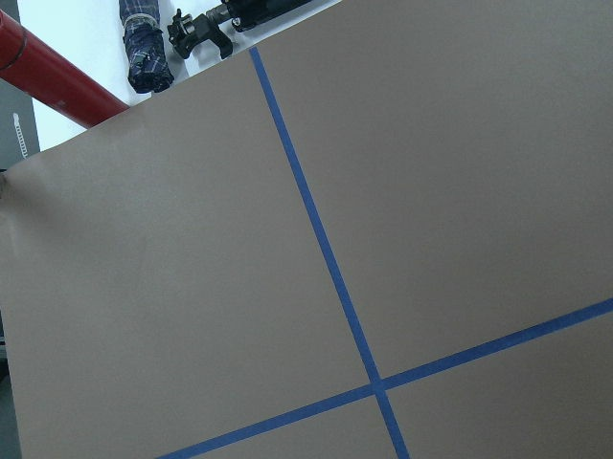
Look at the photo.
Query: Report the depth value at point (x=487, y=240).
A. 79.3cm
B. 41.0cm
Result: B. 41.0cm
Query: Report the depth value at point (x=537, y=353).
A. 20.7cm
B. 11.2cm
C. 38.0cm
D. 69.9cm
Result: C. 38.0cm
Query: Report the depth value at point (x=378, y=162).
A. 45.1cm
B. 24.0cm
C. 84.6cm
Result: A. 45.1cm
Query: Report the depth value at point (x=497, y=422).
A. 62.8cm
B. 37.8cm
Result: B. 37.8cm
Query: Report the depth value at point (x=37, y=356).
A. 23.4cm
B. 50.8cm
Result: B. 50.8cm
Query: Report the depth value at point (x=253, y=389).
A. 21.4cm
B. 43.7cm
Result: B. 43.7cm
